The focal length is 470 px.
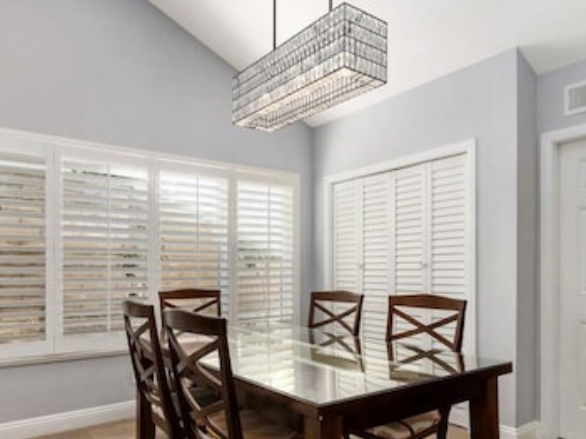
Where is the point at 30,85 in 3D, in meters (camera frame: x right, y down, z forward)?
(-1.74, -0.87, 3.24)

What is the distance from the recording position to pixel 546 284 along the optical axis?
3042 mm

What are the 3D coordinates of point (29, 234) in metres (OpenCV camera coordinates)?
(-1.74, 0.11, 3.12)

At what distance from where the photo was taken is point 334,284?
170 inches

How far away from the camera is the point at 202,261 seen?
3.82 meters

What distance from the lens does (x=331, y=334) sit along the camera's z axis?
8.97 feet

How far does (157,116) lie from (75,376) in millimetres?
2011

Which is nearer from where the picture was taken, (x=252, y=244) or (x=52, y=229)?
(x=52, y=229)

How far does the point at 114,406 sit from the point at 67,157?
1805 millimetres

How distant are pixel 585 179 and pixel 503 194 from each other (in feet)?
1.63

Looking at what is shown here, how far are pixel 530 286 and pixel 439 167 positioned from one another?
3.44 feet

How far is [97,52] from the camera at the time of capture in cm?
351

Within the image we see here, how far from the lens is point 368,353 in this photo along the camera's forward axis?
220 cm

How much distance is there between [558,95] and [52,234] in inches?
136

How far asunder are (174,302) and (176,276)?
1.08 ft

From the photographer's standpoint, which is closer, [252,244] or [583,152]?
[583,152]

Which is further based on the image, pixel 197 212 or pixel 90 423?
pixel 197 212

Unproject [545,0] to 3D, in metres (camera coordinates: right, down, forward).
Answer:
(1.41, -1.21, 2.76)

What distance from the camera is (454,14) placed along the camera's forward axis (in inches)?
119

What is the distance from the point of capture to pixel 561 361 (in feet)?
9.85

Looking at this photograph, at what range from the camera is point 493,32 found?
305 cm
